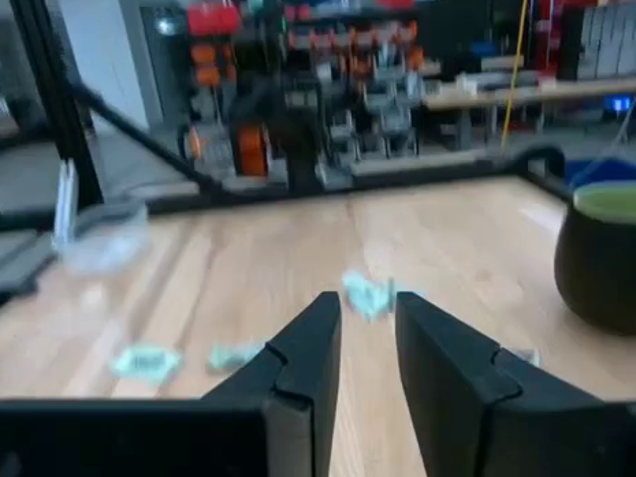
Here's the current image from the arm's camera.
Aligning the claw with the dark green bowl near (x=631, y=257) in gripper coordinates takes 218 mm right and 74 mm down.
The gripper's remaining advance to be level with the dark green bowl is 199 mm.
